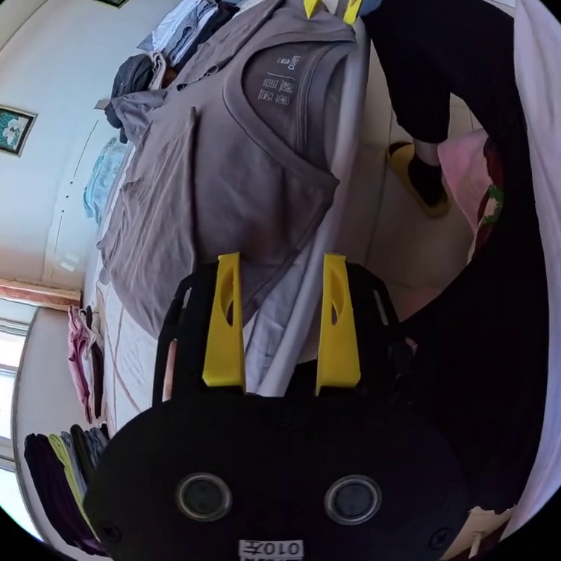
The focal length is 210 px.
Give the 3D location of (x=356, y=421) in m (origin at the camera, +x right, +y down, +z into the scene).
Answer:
(0.021, 0.039, 0.049)

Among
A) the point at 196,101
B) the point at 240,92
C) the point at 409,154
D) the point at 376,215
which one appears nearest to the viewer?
the point at 240,92

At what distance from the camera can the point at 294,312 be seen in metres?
0.239

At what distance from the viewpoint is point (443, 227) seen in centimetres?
53.0

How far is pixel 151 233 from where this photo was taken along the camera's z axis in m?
0.200

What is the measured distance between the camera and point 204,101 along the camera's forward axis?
7.48 inches

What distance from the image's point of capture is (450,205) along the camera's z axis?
1.664 feet

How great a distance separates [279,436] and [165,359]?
50 mm

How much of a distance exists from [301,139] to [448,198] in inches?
23.59

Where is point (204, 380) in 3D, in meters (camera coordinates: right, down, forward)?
(-0.025, 0.035, 0.065)

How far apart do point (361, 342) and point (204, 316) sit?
0.205ft

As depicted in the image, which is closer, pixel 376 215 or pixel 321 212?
pixel 321 212

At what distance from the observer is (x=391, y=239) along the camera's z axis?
63.5cm

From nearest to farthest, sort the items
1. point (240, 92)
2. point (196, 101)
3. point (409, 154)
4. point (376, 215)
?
1. point (240, 92)
2. point (196, 101)
3. point (409, 154)
4. point (376, 215)

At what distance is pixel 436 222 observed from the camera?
54.4 cm

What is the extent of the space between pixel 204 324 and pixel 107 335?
0.431m

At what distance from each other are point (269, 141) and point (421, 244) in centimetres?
61.1

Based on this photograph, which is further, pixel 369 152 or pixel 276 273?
pixel 369 152

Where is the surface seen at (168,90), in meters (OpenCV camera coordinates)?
(-0.389, -0.653, 0.469)

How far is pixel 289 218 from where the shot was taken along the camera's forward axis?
0.196m

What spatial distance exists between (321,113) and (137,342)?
353 millimetres

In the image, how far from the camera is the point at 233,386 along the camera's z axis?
0.065 meters

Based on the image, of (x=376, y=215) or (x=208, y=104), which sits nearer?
(x=208, y=104)
